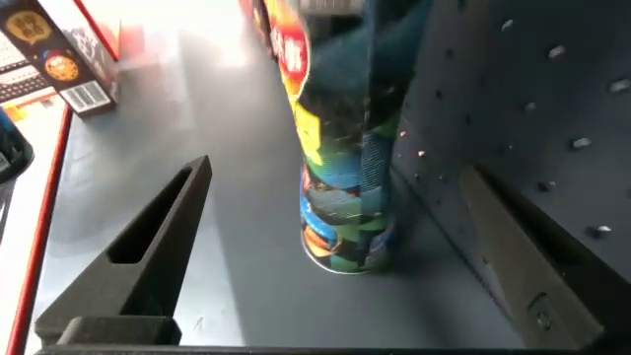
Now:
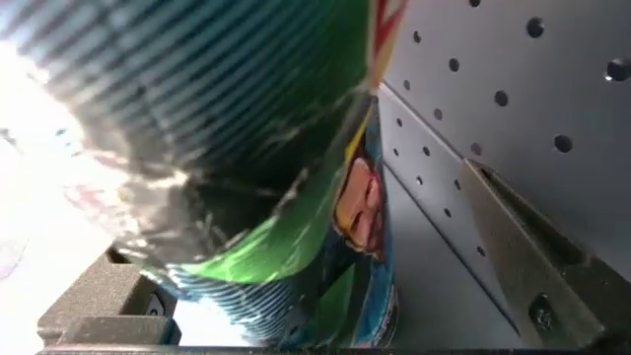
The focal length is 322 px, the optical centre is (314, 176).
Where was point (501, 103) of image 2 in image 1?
[440, 95]
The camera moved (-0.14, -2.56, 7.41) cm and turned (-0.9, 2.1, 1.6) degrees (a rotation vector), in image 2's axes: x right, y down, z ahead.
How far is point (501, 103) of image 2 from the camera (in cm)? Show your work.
Same point in image 1: (440, 95)
Lens distortion: small
Without the rotation = (440, 95) rotated by (0.9, -2.1, -1.6) degrees = (425, 87)
Shift in x = 425 - 501 = -76 px
Pixels from centre = 425 - 314 = 111 px
Depth = (focal length * move right - pixels from centre * move ahead) / shift = (322 * (-0.14) - 111 * 7.41) / (-76) = (-45.08 - 822.51) / (-76) = -867.59 / (-76) = 11.4 cm
